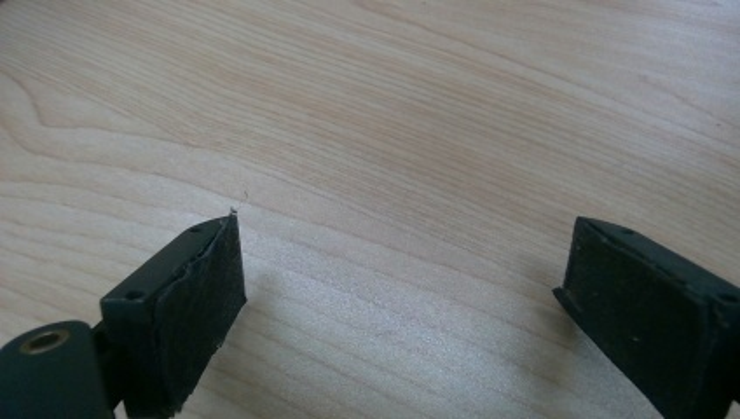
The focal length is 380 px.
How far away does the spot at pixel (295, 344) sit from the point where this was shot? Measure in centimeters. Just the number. 9.8
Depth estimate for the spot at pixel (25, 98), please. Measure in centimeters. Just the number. 13.9
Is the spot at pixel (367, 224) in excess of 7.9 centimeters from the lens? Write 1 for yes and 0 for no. 1
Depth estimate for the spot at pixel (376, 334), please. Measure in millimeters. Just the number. 99
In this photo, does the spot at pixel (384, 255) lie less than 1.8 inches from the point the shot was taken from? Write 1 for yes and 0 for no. 0
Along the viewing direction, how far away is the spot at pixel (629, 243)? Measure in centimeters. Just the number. 7.1
